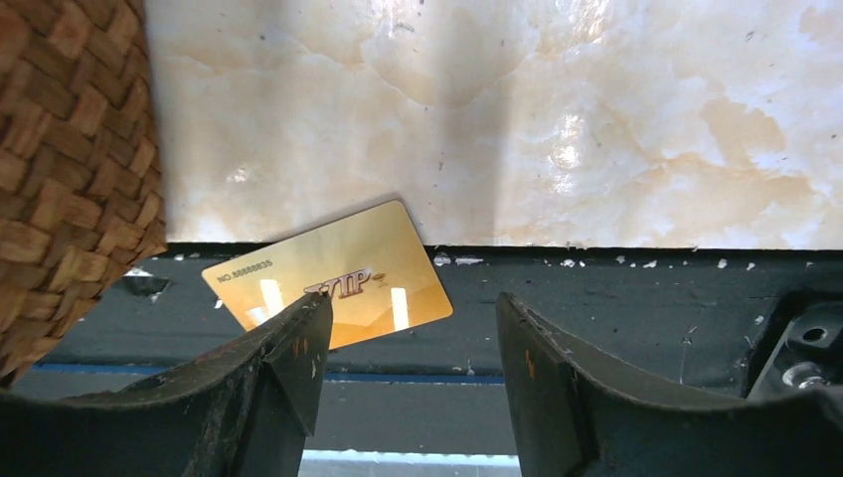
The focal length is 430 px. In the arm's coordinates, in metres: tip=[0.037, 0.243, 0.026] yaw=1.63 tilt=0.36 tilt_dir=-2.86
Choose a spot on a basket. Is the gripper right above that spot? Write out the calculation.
Basket: pixel (70, 169)
Spot straight below the gripper: (414, 275)
Gap right in the image: about -0.080 m
Gap up in the image: about 0.055 m
Image right, in the arm's axes = (cos(yaw), sin(yaw)) = (cos(1.63), sin(1.63)) = (-0.059, 0.998)
Image up, in the arm's axes = (-sin(yaw), cos(yaw)) = (-0.998, -0.059)
Move = gap right * image right + gap up * image up = -0.080 * (-0.059, 0.998) + 0.055 * (-0.998, -0.059) = (-0.050, -0.083) m
Goal = tip + move = (0.037, 0.243) + (-0.050, -0.083) = (-0.013, 0.160) m
Distance to move = sqrt((-0.050)^2 + (-0.083)^2) = 0.097 m
Lined up (within 0.02 m)? 0.097 >= 0.02, so no
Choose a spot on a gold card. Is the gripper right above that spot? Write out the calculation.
Gold card: pixel (342, 269)
Spot straight below the gripper: (414, 275)
Gap right in the image: about -0.028 m
Gap up in the image: about 0.002 m
Image right, in the arm's axes = (cos(yaw), sin(yaw)) = (cos(1.63), sin(1.63)) = (-0.059, 0.998)
Image up, in the arm's axes = (-sin(yaw), cos(yaw)) = (-0.998, -0.059)
Move = gap right * image right + gap up * image up = -0.028 * (-0.059, 0.998) + 0.002 * (-0.998, -0.059) = (0.000, -0.028) m
Goal = tip + move = (0.037, 0.243) + (0.000, -0.028) = (0.037, 0.215) m
Distance to move = sqrt(0.000^2 + (-0.028)^2) = 0.028 m
Lined up (within 0.02 m)? 0.028 >= 0.02, so no
